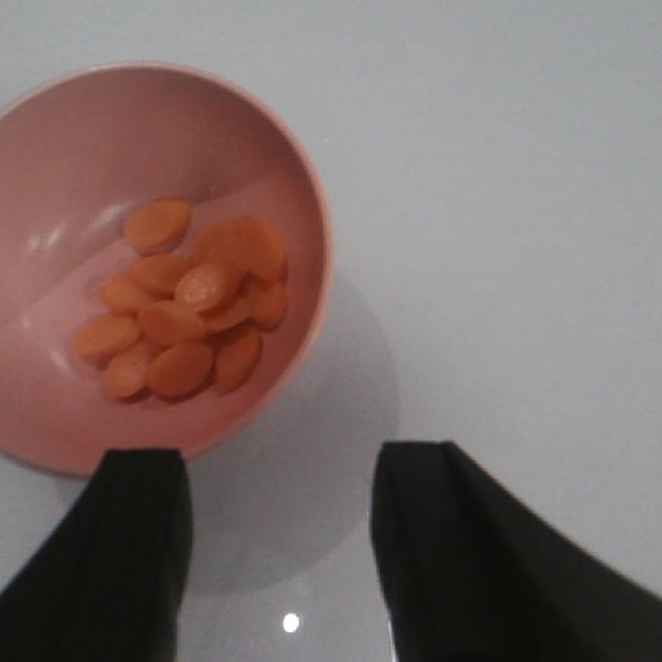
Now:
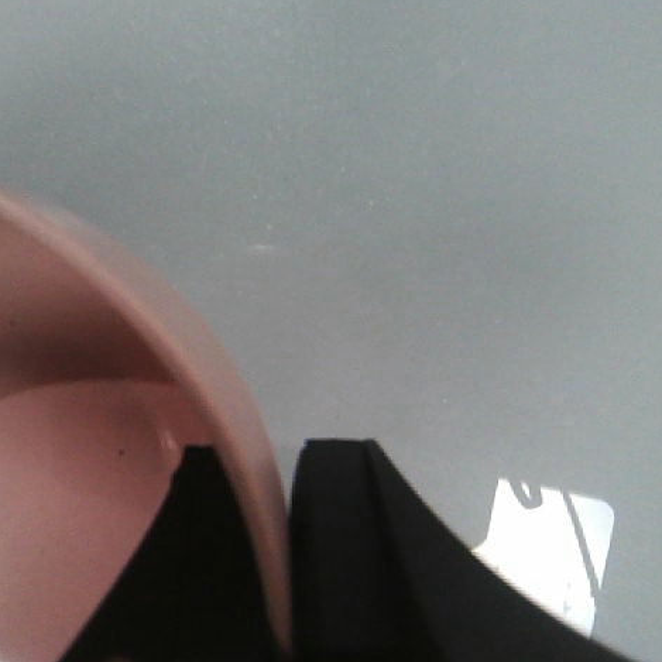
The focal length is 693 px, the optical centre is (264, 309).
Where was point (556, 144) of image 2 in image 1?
[358, 57]
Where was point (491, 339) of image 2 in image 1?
[336, 187]
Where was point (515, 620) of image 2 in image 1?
on the gripper
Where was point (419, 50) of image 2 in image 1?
[256, 9]
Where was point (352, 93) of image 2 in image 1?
[212, 38]
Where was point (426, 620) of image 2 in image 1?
on the gripper
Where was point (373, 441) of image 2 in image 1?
on the gripper
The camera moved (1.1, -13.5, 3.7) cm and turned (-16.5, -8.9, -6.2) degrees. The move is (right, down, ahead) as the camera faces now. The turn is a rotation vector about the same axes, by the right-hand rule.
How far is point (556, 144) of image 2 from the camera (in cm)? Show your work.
Match in image 1: (358, 57)
Lens distortion: small
With the camera's turn undone = (358, 57) rotated by (16.5, 8.9, 6.2) degrees = (543, -199)
Shift in y = -199 - 144 = -343 px
Pixels from centre = -199 - 309 = -508 px
Depth = (focal length * move down - pixels from centre * move ahead) / shift = (693 * (-13.5) - (-508) * 3.7) / (-343) = (-9355.5 - (-1879.6)) / (-343) = -7475.9 / (-343) = 21.8 cm
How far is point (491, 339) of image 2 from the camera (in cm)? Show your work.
Match in image 1: (336, 187)
Lens distortion: small
With the camera's turn undone = (336, 187) rotated by (16.5, 8.9, 6.2) degrees = (488, -28)
Shift in y = -28 - 339 = -367 px
Pixels from centre = -28 - 309 = -337 px
Depth = (focal length * move down - pixels from centre * move ahead) / shift = (693 * (-13.5) - (-337) * 3.7) / (-367) = (-9355.5 - (-1246.9)) / (-367) = -8108.6 / (-367) = 22.1 cm
